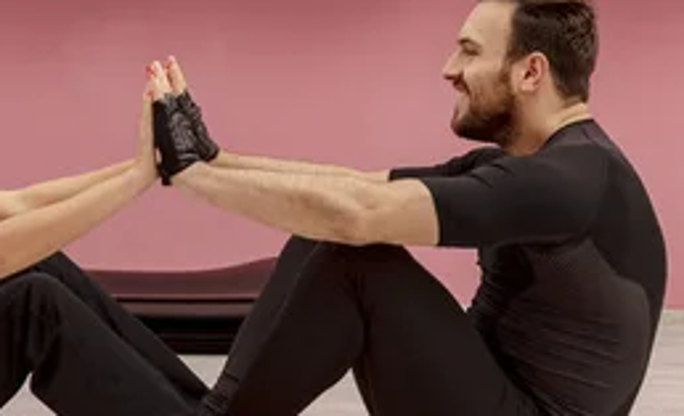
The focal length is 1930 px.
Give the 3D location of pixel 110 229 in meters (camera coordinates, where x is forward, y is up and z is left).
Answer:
(4.81, -0.05, 0.58)

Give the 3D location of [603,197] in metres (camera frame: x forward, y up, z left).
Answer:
(2.70, 0.01, -0.36)

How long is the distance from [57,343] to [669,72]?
2.41 m

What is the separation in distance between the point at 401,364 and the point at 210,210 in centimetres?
221

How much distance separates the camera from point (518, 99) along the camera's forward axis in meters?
2.81

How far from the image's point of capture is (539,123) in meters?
2.82

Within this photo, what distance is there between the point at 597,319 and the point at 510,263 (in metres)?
0.15

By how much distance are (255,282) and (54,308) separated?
1.93 metres

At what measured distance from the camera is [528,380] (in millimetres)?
2773

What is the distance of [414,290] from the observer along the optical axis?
2.63 metres

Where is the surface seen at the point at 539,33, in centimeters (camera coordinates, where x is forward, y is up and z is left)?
(279, 25, -28)

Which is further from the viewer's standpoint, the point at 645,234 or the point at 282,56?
the point at 282,56

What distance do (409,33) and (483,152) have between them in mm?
1782

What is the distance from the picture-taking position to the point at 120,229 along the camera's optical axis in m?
4.81

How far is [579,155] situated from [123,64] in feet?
7.37

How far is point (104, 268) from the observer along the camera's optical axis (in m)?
4.80

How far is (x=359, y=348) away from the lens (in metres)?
2.65

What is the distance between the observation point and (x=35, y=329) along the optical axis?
2618 mm

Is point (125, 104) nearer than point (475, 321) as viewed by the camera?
No

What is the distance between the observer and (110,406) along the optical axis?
2637mm
